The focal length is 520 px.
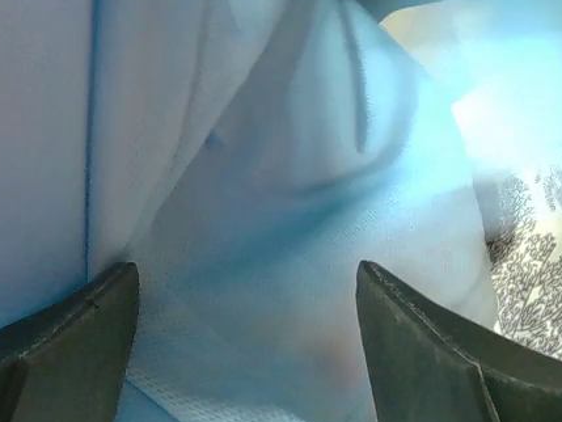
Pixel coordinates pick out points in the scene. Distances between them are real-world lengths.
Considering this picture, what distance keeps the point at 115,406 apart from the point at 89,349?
0.089 ft

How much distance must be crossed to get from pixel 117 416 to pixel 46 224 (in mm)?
50

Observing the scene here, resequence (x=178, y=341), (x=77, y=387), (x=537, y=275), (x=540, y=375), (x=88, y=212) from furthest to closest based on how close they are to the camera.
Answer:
1. (x=537, y=275)
2. (x=178, y=341)
3. (x=88, y=212)
4. (x=77, y=387)
5. (x=540, y=375)

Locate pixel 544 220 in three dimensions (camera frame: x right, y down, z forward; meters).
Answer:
(0.123, 0.005, 0.246)

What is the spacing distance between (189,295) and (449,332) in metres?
0.09

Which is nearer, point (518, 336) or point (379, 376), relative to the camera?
point (379, 376)

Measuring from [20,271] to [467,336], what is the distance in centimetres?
9.0

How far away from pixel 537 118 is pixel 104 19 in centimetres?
19.5

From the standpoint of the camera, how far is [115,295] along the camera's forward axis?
0.12 metres

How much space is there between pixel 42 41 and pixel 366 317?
102mm

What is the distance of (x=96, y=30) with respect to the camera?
0.387 ft

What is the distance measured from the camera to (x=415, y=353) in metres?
0.10

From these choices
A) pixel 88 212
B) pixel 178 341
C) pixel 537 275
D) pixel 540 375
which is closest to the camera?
pixel 540 375

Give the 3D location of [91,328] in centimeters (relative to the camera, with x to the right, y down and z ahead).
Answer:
(-3.9, 2.4, 10.3)

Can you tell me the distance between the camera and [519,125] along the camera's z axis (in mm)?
241

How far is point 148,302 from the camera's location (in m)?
0.15

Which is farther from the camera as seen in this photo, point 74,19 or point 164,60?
point 164,60

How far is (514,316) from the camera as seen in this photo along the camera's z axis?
0.25 m

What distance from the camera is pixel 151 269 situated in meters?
0.15

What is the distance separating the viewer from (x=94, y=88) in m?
0.12

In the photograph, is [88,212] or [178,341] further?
[178,341]

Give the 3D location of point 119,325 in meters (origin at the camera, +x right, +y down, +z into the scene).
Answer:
(-0.039, 0.028, 0.123)

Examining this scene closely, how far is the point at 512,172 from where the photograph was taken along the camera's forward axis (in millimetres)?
267
